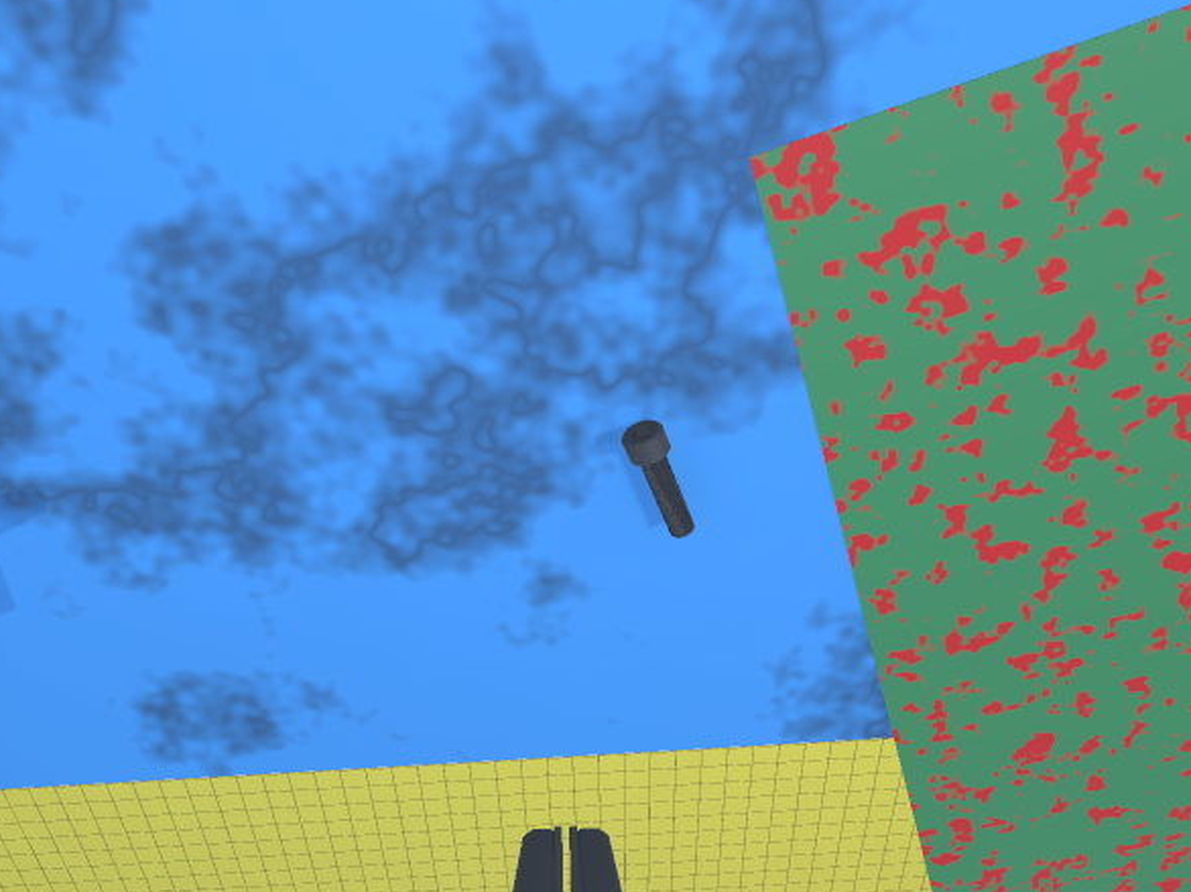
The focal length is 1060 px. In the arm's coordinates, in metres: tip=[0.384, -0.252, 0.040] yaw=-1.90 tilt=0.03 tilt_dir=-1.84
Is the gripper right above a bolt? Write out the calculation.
Bolt: at (659, 474)
Going straight down, the gripper lands at: (534, 309)
Offset right in the picture ≈ 0.025 m
Offset up in the picture ≈ -0.036 m
Picture right, in the arm's axes = (cos(yaw), sin(yaw)) = (cos(-1.90), sin(-1.90)) = (-0.323, -0.946)
Picture up, in the arm's axes = (-sin(yaw), cos(yaw)) = (0.946, -0.323)
Move = offset right × picture right + offset up × picture up = 0.025 × (-0.323, -0.946) + (-0.036) × (0.946, -0.323) = (-0.042, -0.012) m
New position = tip + move = (0.384, -0.252) + (-0.042, -0.012) = (0.342, -0.264) m
Length of the move = √((-0.042)² + (-0.012)²) = 0.044 m
Lined up (within 0.02 m)? 0.044 ≥ 0.02, so no
